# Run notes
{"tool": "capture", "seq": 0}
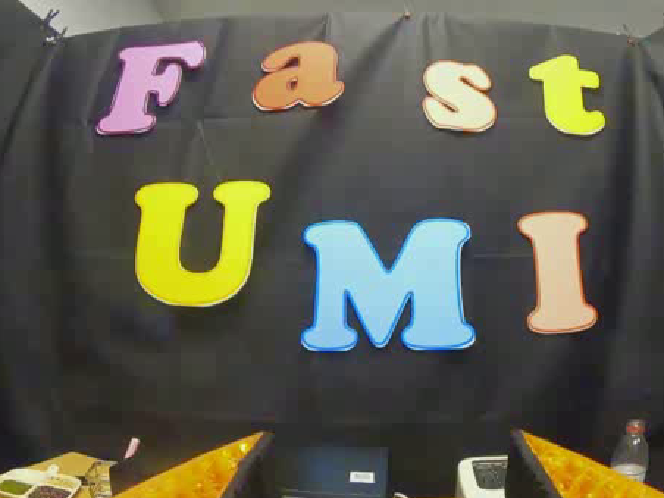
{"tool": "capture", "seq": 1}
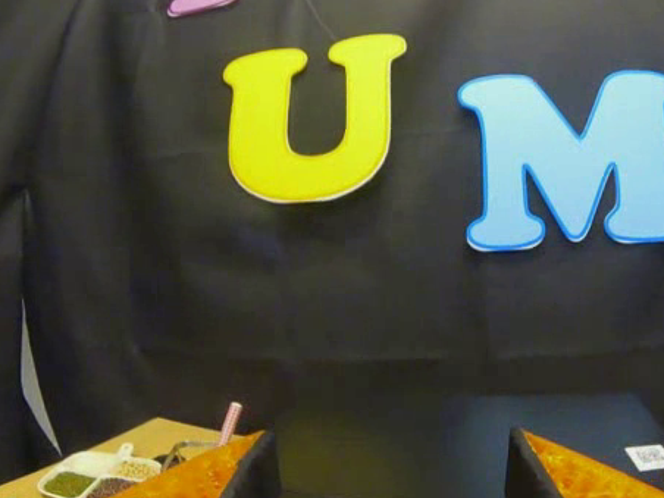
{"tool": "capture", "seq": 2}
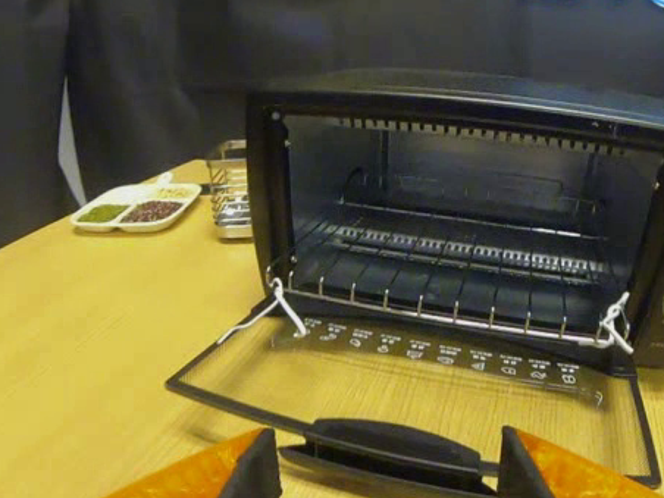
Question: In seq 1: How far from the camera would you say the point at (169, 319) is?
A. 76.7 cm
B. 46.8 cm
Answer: A.

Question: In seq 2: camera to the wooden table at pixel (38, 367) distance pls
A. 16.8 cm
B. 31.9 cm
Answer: B.

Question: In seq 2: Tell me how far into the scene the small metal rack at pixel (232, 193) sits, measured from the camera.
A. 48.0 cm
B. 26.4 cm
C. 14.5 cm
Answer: A.

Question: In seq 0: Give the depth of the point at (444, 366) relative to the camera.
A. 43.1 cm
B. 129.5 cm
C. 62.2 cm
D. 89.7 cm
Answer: D.

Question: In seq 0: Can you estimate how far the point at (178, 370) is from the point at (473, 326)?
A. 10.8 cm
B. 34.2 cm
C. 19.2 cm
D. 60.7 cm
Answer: D.

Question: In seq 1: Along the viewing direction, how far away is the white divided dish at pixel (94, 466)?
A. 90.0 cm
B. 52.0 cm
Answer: B.

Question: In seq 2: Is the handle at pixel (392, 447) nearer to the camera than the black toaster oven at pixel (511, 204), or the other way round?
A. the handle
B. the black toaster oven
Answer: A.

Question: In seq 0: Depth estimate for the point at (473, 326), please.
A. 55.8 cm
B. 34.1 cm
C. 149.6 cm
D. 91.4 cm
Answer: D.

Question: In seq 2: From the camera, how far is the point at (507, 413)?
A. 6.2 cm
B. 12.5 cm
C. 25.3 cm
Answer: C.

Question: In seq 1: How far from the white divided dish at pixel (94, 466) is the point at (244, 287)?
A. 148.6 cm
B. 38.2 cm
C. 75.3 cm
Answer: B.

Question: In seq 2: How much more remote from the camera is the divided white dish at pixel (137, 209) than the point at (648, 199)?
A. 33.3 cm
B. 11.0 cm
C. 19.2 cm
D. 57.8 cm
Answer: A.

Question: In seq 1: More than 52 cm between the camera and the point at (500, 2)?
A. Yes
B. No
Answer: A.

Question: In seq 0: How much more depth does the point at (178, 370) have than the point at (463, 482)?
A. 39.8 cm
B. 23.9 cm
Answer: A.

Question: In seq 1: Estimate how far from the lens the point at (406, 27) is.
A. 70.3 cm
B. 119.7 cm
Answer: A.

